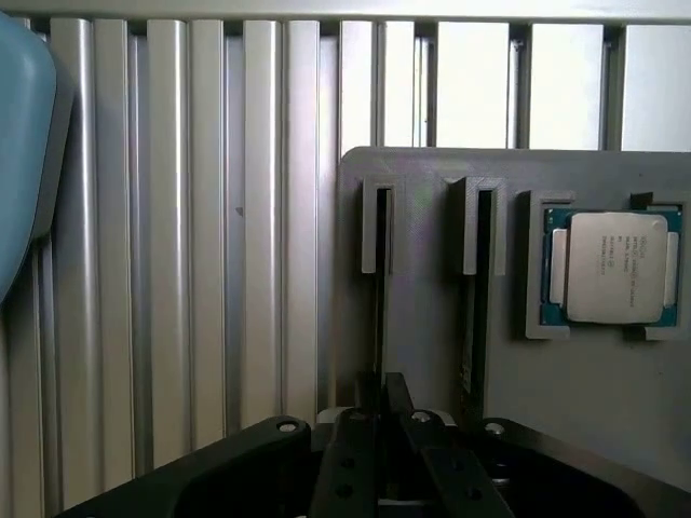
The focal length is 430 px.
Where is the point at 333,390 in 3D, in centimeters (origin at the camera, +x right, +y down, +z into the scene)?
(-0.5, 5.4, 18.2)

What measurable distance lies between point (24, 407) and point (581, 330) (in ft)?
0.79

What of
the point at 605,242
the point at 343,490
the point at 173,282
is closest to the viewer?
the point at 343,490

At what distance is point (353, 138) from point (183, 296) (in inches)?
3.89

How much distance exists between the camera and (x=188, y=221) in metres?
0.18

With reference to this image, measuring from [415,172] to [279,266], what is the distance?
0.225ft

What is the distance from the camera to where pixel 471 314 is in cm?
16.3

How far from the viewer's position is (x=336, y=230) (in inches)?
7.10

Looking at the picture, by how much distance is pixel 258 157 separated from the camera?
0.587ft

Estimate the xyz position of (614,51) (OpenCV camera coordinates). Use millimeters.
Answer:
(116, -91, 180)

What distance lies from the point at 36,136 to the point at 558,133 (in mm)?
200

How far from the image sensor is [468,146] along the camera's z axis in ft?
0.58

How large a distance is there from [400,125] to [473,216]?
2.16 inches

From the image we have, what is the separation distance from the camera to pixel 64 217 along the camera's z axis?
7.04 inches

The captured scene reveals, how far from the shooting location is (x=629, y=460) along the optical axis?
6.98 inches

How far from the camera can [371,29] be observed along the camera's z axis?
0.18 meters

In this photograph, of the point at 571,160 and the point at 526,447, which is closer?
the point at 526,447

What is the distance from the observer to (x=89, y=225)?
0.18m

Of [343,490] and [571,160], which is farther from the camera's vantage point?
[571,160]

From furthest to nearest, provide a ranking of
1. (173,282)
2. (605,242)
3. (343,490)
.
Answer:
(173,282), (605,242), (343,490)

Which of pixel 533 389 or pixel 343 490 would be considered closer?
pixel 343 490

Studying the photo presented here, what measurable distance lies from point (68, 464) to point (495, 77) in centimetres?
24.8

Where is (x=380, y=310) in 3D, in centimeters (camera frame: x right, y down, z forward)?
(1.5, 1.9, 17.3)
